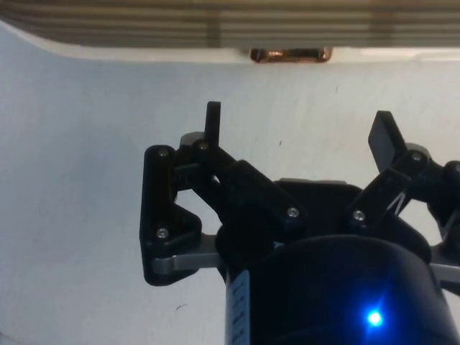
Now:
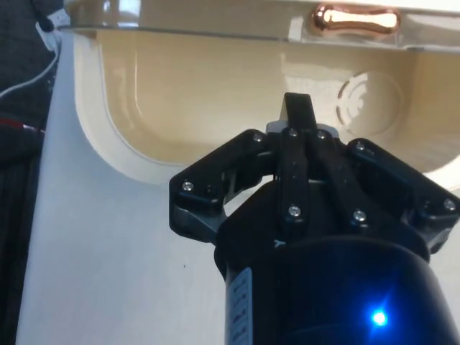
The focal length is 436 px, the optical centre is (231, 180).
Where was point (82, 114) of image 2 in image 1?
out of view
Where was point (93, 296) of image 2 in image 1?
[57, 185]
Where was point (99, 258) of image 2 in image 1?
[56, 142]
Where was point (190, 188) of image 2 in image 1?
moved
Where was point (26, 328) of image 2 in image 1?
out of view
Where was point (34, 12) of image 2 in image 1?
out of view
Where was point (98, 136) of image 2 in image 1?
out of view
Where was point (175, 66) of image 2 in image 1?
out of view
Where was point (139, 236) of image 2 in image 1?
[99, 115]
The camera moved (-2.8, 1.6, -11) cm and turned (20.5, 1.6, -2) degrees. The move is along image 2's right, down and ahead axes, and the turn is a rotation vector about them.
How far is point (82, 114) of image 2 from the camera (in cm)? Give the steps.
In image 1: out of view, so can't triangulate
Depth by eye ≈ 34.6 cm
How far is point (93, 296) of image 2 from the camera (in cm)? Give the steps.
In image 1: (57, 185)
Lens distortion: small
Without the rotation = (57, 185) rotated by (-20.5, -1.6, 2) degrees = (27, 343)
Shift in x = 27 − 93 = -66 px
Pixels from centre = 27 − 231 = -204 px
Depth = (focal length × move right − pixels from centre × move ahead) ÷ shift = (436 × (-2.8) − (-204) × (-11)) ÷ (-66) = (-1220.8 − 2244) ÷ (-66) = -3464.8 ÷ (-66) = 52.5 cm
